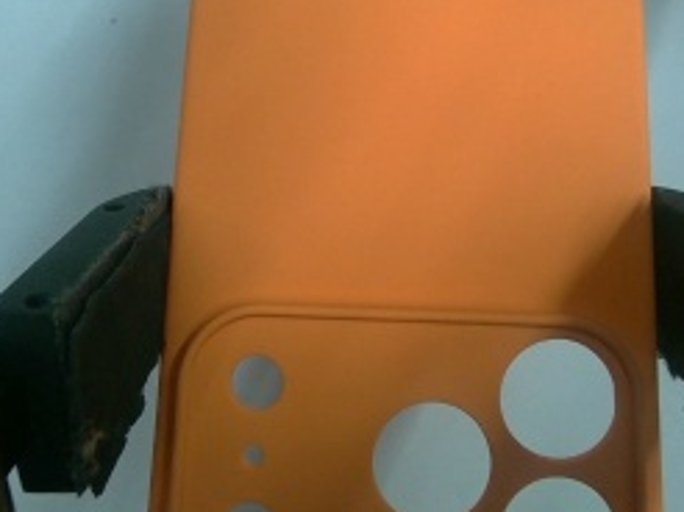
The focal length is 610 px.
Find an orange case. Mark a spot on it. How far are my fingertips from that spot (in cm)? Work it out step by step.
Where the fingertips would meet: pixel (404, 223), depth ≈ 11.4 cm
Orange case: pixel (412, 232), depth ≈ 8.1 cm
Ahead = object depth - fingertip depth = 8.1 - 11.4 = -3.3 cm
Right of the fingertips ≈ -0.2 cm
Down from the fingertips ≈ -0.1 cm
Total distance = √(ahead² + right² + down²) = √((-3.3)² + (-0.2)² + (-0.1)²) = 3.3 cm
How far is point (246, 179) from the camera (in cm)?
8.3
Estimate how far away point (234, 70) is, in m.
0.084
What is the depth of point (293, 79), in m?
0.084
